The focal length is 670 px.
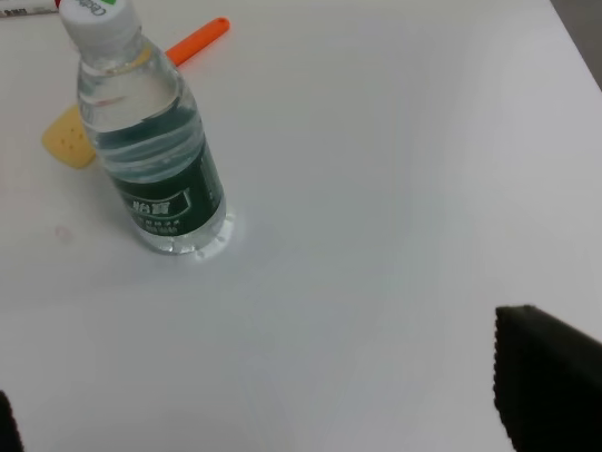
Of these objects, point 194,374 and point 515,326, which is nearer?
point 515,326

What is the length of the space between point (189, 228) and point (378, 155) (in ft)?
0.49

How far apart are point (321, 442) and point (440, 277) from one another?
0.406ft

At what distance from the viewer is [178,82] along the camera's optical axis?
33.9cm

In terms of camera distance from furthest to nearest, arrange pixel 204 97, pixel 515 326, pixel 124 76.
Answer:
pixel 204 97, pixel 124 76, pixel 515 326

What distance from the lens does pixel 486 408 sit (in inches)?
13.96

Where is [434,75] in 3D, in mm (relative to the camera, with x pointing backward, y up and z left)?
(-522, 117, -104)

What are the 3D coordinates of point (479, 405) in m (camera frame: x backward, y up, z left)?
(-0.356, -0.095, -0.094)

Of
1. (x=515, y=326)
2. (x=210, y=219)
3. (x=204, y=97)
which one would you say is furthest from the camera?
(x=204, y=97)

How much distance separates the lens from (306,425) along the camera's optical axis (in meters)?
0.35

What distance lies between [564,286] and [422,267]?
8.3 cm

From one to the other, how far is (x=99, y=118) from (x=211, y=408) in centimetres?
16.2

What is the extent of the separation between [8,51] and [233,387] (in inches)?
14.73

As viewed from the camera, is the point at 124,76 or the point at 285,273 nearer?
the point at 124,76

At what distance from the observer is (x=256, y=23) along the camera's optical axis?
1.894 feet

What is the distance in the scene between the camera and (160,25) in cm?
58.4

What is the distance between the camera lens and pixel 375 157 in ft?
1.55

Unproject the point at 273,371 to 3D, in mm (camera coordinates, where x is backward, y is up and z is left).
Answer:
(-375, -81, 16)

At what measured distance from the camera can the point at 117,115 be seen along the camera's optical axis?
327 millimetres

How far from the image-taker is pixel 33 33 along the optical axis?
0.59 meters

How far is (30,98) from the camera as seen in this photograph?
0.53 m

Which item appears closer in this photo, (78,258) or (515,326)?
(515,326)

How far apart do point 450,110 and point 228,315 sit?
0.750 feet
